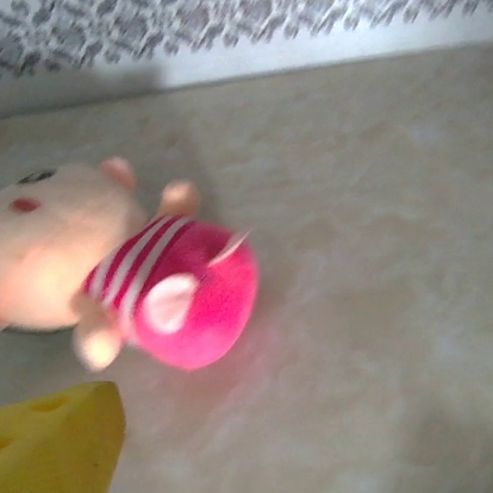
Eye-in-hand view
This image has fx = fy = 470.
Query: Does reaching the toy @ <88, 272> mean moving the hand left or right?
Result: left
Query: How much approach distance remains between the fingertips and the toy @ <88, 272>?
Result: 154 mm
